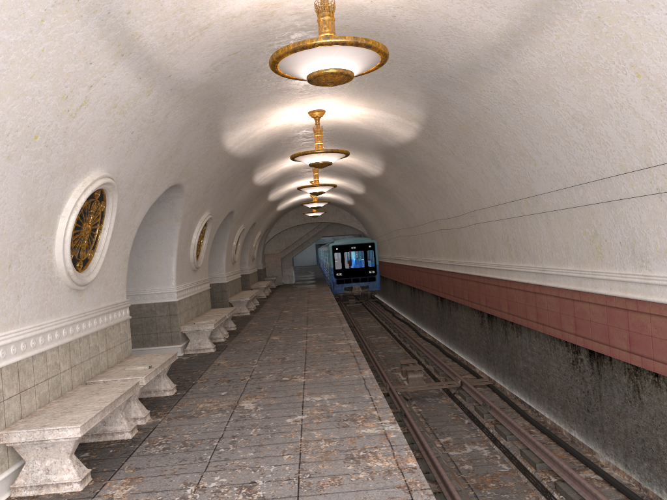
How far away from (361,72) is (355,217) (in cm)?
2399

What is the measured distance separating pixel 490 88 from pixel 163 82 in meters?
3.53

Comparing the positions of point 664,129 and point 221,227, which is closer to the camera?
point 664,129

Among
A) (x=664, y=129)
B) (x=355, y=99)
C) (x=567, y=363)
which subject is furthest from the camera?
(x=355, y=99)

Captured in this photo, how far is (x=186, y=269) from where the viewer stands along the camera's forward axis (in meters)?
11.2

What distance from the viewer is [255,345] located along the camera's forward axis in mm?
10789

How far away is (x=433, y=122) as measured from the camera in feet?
28.6

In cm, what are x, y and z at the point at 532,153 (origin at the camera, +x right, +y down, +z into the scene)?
(239, -115, 694)

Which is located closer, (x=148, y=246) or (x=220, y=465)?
(x=220, y=465)

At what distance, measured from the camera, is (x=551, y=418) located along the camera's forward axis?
8265mm

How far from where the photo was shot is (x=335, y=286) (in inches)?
1007

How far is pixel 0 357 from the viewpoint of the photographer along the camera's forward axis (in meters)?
4.43

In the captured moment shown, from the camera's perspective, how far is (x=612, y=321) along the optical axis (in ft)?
20.2

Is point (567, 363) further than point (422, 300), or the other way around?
point (422, 300)

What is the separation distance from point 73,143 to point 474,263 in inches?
314

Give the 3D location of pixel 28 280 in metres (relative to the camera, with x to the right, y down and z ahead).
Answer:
(-2.59, 0.26, 4.90)

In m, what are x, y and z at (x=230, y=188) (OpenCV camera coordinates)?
(-2.24, -1.35, 12.64)

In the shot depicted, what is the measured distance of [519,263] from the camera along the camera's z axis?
8.75 meters

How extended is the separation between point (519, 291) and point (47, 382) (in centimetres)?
658

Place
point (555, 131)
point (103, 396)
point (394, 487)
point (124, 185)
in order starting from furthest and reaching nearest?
point (124, 185) > point (555, 131) > point (103, 396) > point (394, 487)

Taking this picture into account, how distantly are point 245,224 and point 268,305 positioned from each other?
2.82 m

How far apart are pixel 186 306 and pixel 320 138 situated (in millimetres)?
4138

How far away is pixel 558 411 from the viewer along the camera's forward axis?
799 cm
